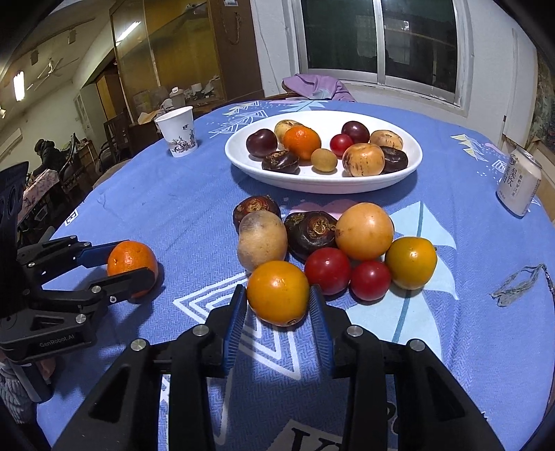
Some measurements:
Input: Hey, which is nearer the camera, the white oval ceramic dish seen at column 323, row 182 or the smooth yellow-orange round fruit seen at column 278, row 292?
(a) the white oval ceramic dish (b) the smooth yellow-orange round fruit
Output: b
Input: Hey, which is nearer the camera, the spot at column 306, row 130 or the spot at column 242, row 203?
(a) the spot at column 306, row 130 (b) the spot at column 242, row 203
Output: b
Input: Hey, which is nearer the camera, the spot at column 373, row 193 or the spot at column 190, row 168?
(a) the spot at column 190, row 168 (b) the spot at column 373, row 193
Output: b
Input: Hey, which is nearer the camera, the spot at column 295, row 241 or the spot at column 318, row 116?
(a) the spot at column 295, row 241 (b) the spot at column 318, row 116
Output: a
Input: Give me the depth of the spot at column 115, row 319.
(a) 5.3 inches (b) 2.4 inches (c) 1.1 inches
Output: a
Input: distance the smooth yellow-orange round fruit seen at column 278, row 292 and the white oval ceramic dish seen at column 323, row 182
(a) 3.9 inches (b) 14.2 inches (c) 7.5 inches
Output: a
